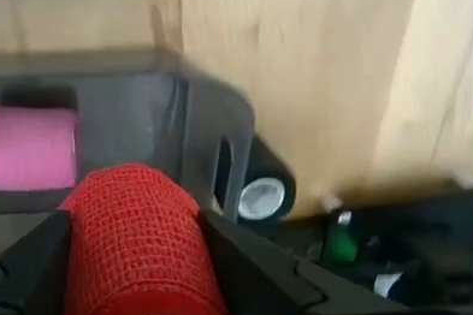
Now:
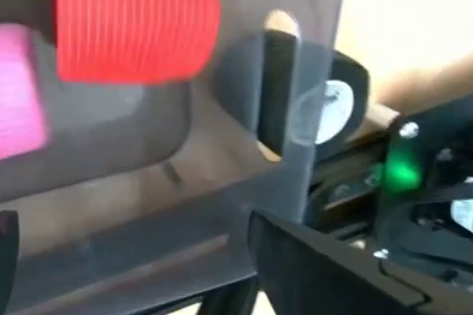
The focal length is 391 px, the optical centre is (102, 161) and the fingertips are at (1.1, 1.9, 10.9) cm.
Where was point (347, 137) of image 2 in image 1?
[277, 218]
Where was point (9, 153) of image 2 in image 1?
[49, 187]
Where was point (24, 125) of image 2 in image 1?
[62, 173]
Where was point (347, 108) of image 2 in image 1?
[277, 199]
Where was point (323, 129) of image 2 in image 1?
[259, 210]
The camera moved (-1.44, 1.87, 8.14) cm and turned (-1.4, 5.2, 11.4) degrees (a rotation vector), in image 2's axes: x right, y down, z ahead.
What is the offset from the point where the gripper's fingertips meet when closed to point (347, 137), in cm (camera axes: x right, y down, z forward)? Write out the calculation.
Same point in image 1: (277, 218)
Lens distortion: small
Without the rotation = (277, 218) rotated by (1.4, -5.2, -11.4) degrees = (242, 176)
Shift in x = 242 - 347 = -105 px
Pixels from centre = 242 - 102 = 140 px
Depth = (focal length * move right - pixels from centre * move ahead) / shift = (391 * (-1.44) - 140 * 8.14) / (-105) = (-563.04 - 1139.6) / (-105) = -1702.64 / (-105) = 16.2 cm
Right of the camera = (x - centre x) * depth / focal length = (347 - 102) * 16.2 / 391 = 10.2 cm
Down from the camera = (y - centre y) * depth / focal length = (137 - 161) * 16.2 / 391 = -1.0 cm
From the fingertips = (right, down, depth) - fingertips = (10.2, -1.0, 16.2) - (1.1, 1.9, 10.9) = (9.1, -2.9, 5.3) cm
Between the fingers? no
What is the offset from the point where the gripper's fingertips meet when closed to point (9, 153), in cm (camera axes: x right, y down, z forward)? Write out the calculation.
Same point in image 1: (49, 187)
Lens distortion: small
Without the rotation = (49, 187) rotated by (1.4, -5.2, -11.4) degrees = (18, 191)
Shift in y = 191 - 153 = 38 px
Pixels from centre = 191 - 161 = 30 px
Depth = (focal length * move down - pixels from centre * move ahead) / shift = (391 * 1.87 - 30 * 8.14) / 38 = (731.17 - 244.2) / 38 = 486.97 / 38 = 12.8 cm
Right of the camera = (x - centre x) * depth / focal length = (9 - 102) * 12.8 / 391 = -3.0 cm
Down from the camera = (y - centre y) * depth / focal length = (153 - 161) * 12.8 / 391 = -0.3 cm
From the fingertips = (right, down, depth) - fingertips = (-3.0, -0.3, 12.8) - (1.1, 1.9, 10.9) = (-4.1, -2.2, 1.9) cm
Between the fingers? no
